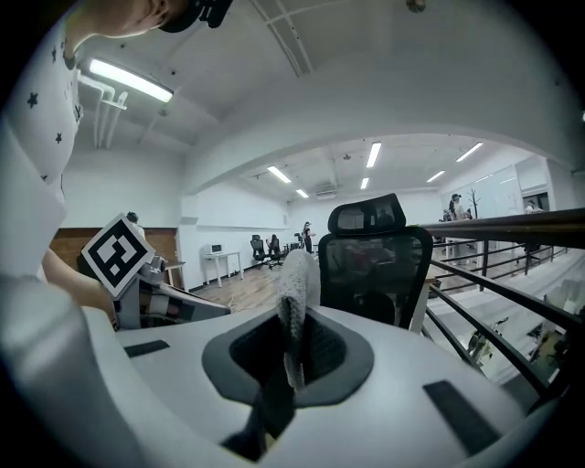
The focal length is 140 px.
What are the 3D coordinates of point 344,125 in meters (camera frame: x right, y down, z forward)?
(0.577, -1.278, 1.277)

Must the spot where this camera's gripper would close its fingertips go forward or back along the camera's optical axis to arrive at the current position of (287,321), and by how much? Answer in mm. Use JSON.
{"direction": "back", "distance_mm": 19}

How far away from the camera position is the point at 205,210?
2980mm

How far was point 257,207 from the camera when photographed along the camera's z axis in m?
4.82

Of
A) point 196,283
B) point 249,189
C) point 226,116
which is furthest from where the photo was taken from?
point 249,189

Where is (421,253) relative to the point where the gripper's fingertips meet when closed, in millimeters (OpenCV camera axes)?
(445, 5, 263)

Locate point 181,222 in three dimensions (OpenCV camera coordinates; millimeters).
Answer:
(-2353, -298, 2408)

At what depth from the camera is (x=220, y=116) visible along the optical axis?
6.060 feet

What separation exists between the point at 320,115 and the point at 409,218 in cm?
518.0

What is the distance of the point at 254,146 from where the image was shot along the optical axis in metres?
1.71

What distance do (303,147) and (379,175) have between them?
14.199ft

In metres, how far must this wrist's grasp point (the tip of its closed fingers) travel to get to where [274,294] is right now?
2.48

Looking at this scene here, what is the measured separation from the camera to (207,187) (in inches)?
93.14

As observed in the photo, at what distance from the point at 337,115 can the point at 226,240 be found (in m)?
3.71

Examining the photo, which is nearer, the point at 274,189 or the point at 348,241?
the point at 348,241

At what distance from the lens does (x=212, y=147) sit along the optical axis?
6.706 feet

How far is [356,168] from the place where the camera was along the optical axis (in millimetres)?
4240

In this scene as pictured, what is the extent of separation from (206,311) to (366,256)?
1.874 feet

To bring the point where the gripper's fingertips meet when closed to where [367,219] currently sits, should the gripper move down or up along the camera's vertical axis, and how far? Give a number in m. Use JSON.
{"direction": "up", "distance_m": 0.128}

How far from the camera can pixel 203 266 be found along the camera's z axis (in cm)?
286.3

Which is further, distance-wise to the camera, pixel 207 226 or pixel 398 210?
pixel 207 226

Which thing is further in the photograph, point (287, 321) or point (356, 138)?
point (356, 138)

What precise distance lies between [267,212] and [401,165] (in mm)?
5144

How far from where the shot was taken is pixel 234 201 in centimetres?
384.9

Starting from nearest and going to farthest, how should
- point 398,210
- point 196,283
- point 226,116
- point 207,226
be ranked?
point 398,210, point 226,116, point 196,283, point 207,226

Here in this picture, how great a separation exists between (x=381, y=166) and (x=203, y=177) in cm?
504.8

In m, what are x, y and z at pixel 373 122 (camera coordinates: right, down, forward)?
(0.900, -1.301, 1.160)
